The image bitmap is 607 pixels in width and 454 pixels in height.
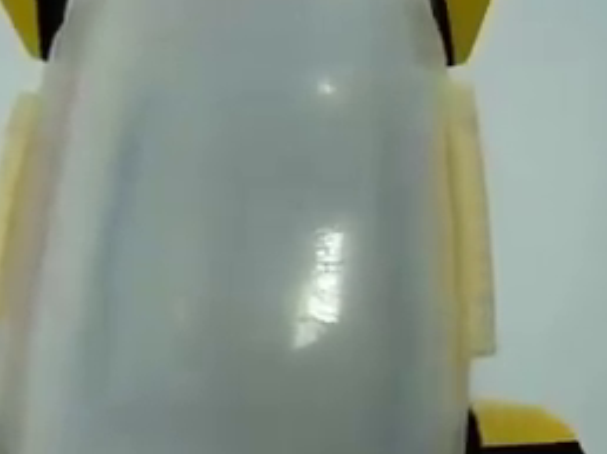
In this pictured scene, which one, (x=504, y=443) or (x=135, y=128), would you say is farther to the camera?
(x=135, y=128)

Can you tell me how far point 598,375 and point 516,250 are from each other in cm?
6.0

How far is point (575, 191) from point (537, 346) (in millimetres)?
63

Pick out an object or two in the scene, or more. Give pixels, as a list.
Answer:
- clear plastic food container (227, 262)

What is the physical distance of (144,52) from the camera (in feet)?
0.560

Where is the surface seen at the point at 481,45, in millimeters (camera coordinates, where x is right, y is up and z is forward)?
(81, 76, 200)

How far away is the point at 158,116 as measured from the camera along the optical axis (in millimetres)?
165

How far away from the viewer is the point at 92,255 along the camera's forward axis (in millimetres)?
155

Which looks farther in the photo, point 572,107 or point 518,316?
point 572,107

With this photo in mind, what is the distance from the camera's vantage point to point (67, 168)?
0.162m

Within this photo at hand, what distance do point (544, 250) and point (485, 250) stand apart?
0.026 metres

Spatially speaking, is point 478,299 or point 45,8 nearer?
point 45,8

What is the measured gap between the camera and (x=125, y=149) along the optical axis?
0.163 m

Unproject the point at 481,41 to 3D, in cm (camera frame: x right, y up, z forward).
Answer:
(8.1, 7.9, 20.1)

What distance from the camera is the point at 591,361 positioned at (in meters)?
0.163

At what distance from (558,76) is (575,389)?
5.10 inches

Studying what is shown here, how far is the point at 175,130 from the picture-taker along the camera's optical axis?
0.164m

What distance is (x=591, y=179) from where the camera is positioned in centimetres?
18.2
